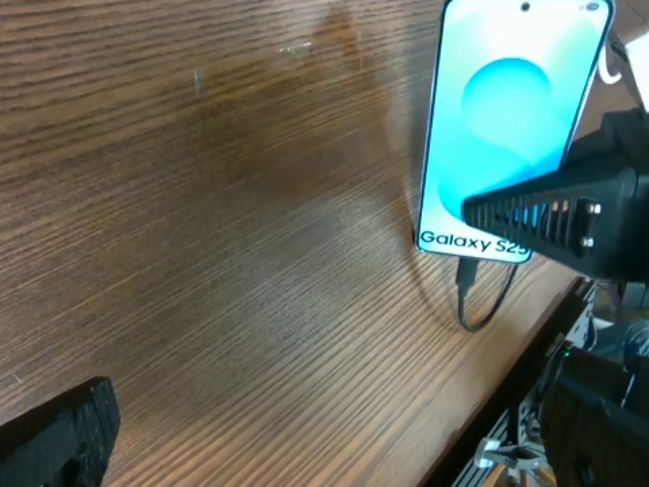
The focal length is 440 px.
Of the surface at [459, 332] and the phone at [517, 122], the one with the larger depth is the surface at [459, 332].
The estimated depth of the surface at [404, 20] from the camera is 22.6cm.
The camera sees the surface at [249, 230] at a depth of 18.9cm.
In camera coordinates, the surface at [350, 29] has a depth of 20.2cm.
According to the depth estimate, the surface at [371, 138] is 22.9cm from the camera.
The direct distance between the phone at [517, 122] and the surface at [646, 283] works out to 9.7cm.
